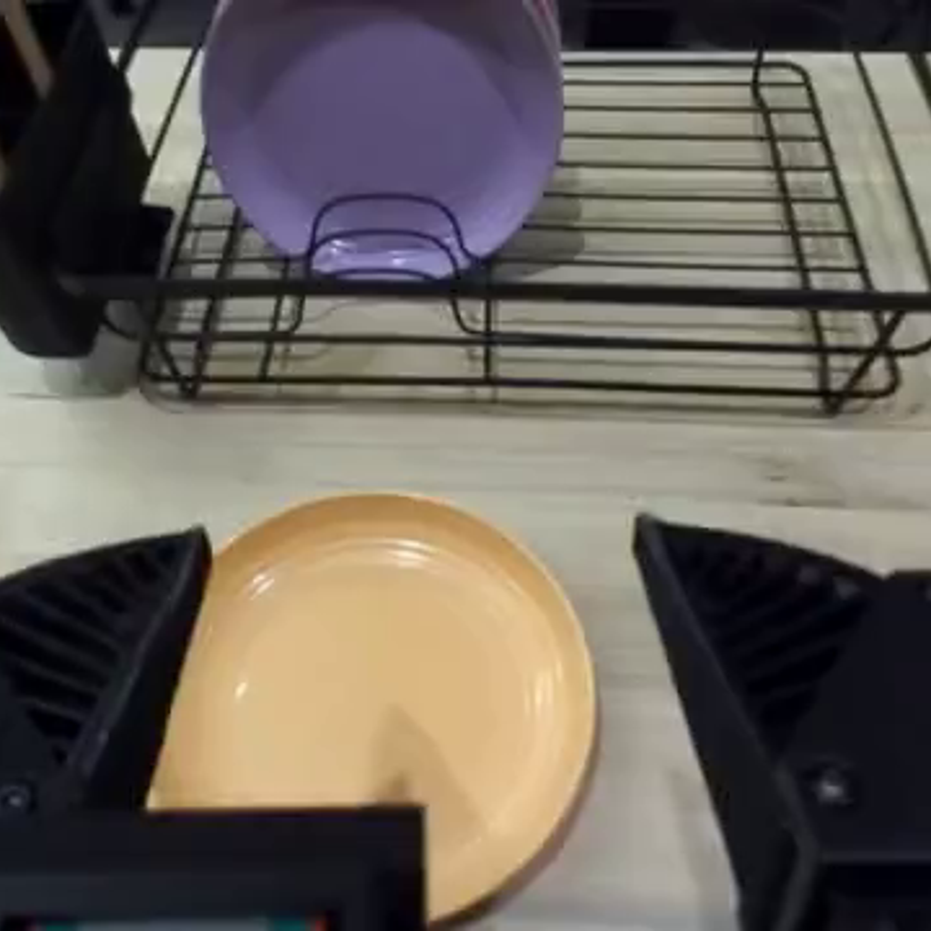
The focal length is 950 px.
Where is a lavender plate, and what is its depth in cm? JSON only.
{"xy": [384, 102], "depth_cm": 46.8}
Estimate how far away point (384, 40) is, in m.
0.45
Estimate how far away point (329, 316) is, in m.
0.51
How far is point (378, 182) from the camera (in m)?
0.49
